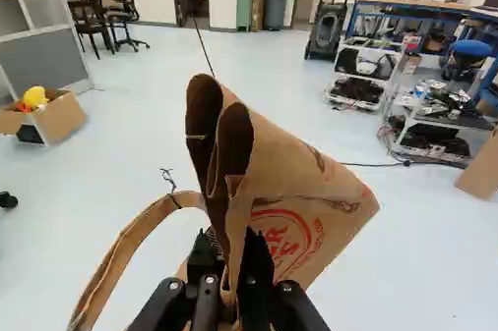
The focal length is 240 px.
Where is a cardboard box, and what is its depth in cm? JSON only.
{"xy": [46, 126], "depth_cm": 177.0}
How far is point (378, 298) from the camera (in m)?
1.011
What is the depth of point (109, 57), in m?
4.128
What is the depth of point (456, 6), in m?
3.163
